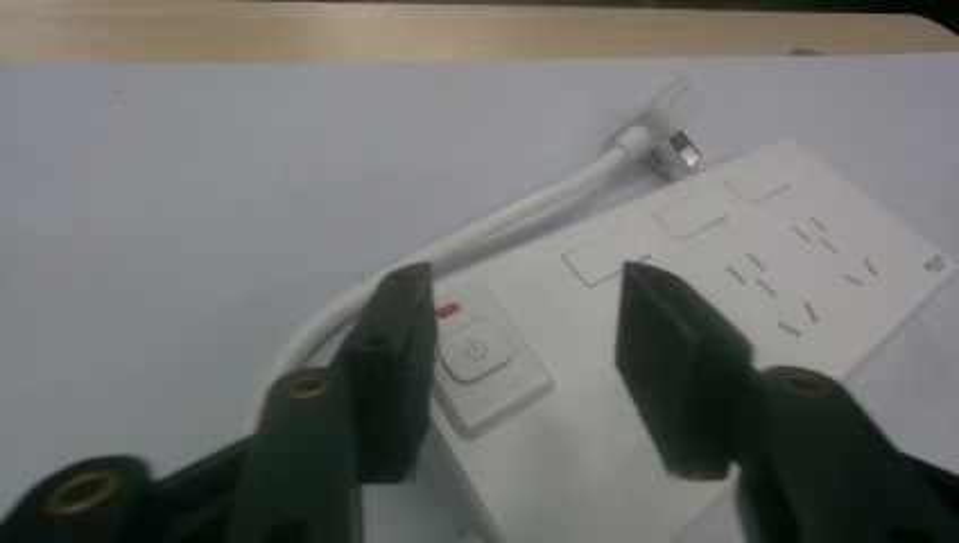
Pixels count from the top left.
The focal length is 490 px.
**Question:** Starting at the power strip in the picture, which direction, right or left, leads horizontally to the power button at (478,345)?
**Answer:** Left.

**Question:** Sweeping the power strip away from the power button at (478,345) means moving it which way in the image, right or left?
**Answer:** Right.

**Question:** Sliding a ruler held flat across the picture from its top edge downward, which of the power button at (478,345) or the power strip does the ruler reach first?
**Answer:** The power strip.

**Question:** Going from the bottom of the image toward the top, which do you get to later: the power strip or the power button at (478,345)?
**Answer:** The power strip.

